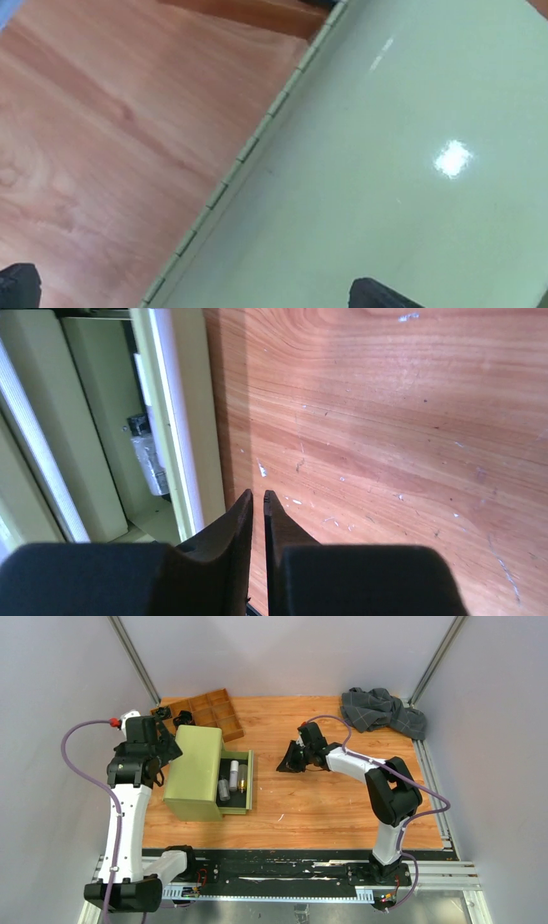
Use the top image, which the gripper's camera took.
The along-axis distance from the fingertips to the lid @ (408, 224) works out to 6.4 cm.
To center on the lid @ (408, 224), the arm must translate right.
